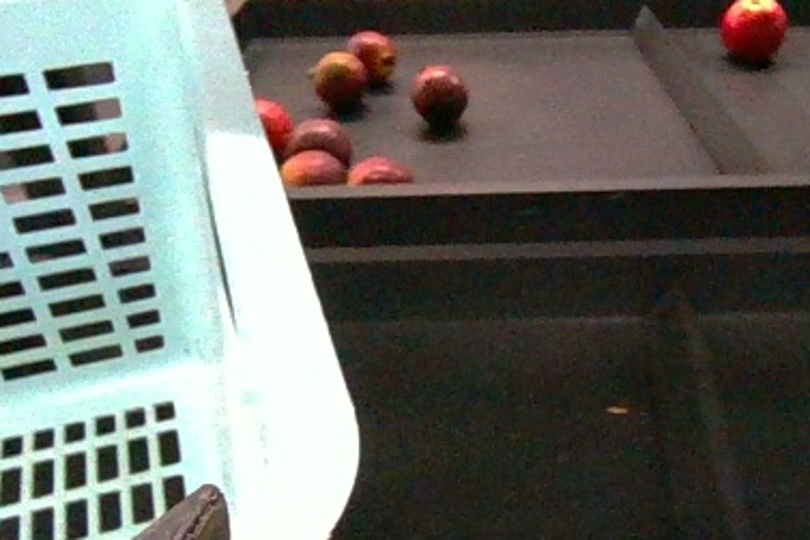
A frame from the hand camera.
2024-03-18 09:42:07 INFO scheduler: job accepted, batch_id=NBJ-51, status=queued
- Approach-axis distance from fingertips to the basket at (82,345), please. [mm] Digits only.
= 274
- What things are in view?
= Round reddish fruits, a pale blue-green plastic basket, dark shelves with dividers, part of a gripper
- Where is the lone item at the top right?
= On the upper dark shelf, right of the divider
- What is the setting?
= It looks like a store display with dark, divided shelves or trays.
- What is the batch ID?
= NBJ-51
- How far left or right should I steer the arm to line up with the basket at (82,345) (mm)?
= left by 214
